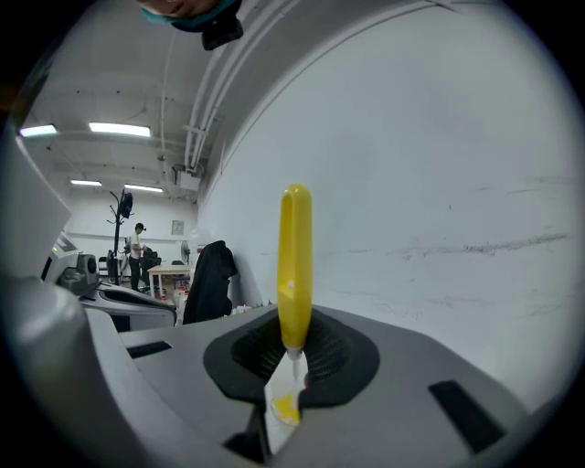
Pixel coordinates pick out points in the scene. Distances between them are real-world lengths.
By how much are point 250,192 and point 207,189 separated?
3.189m

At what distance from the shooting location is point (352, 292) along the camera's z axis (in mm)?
348

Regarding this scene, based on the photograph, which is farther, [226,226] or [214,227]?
[214,227]

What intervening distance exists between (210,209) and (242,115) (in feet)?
5.411

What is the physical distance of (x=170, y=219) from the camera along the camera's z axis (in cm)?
446.1

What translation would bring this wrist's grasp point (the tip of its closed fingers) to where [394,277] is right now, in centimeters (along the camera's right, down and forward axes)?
(23.7, 4.7, 16.7)

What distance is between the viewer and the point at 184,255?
4068mm

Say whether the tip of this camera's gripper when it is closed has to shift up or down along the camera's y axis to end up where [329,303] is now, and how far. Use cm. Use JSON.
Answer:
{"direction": "down", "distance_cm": 16.0}

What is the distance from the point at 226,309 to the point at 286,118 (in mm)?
1128

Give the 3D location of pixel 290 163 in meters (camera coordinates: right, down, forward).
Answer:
(-0.024, -0.332, 0.602)

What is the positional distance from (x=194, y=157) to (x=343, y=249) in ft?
10.516

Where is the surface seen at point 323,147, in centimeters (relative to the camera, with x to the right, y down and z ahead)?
(10.3, -32.3, 46.0)

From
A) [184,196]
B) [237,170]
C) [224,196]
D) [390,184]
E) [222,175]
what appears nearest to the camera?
[390,184]

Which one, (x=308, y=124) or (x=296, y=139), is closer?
(x=308, y=124)

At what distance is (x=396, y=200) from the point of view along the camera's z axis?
0.282 m

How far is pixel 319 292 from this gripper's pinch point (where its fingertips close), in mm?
361

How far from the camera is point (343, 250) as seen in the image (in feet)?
1.251

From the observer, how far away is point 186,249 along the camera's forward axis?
13.510ft

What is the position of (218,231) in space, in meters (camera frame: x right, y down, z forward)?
(-0.987, -0.034, 1.632)

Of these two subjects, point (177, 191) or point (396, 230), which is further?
point (177, 191)

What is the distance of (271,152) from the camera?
75.2 centimetres

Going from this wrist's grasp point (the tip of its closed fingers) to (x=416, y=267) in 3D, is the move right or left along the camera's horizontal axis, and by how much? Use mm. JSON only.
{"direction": "right", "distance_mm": 270}

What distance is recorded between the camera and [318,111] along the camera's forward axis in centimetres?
48.6

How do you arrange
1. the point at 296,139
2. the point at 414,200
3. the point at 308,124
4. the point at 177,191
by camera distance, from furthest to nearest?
the point at 177,191, the point at 296,139, the point at 308,124, the point at 414,200

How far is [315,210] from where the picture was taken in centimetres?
46.8

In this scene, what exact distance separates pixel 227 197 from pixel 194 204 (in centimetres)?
533.9

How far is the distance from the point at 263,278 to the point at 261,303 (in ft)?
0.506
